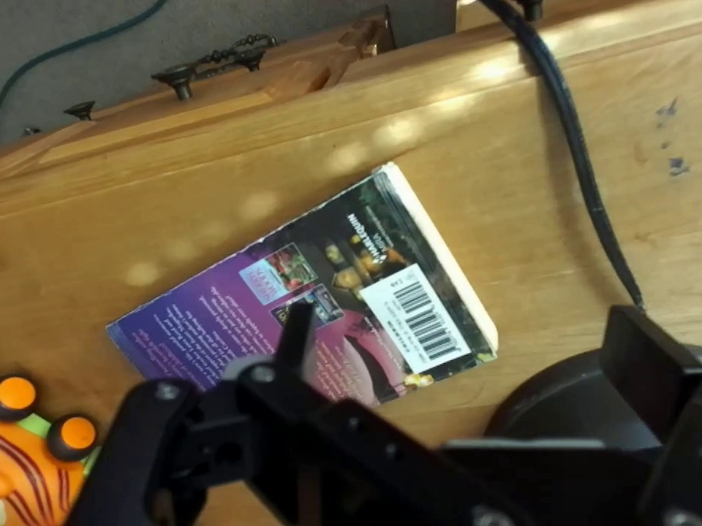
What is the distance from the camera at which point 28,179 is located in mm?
279

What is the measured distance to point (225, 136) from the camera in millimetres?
253

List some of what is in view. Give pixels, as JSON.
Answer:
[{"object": "black cable", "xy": [572, 131]}]

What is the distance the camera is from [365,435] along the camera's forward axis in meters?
0.089

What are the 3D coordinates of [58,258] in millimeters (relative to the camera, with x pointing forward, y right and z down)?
(291, -158, -2)

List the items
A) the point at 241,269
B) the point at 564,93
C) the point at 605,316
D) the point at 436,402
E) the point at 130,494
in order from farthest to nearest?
the point at 436,402
the point at 605,316
the point at 241,269
the point at 564,93
the point at 130,494

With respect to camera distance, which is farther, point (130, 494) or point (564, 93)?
point (564, 93)

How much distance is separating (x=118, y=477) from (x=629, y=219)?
9.31 inches

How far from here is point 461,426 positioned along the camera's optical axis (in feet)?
1.047

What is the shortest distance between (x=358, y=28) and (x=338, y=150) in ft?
1.758

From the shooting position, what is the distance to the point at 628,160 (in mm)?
233

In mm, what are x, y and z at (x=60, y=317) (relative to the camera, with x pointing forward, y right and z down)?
(311, -167, 31)

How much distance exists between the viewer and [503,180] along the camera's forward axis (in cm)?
24.4

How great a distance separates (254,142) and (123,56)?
0.893 metres

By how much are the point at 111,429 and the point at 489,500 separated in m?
0.067

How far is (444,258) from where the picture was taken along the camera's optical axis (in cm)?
23.5

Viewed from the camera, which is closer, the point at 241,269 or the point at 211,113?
the point at 241,269

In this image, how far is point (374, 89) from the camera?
23.6 cm
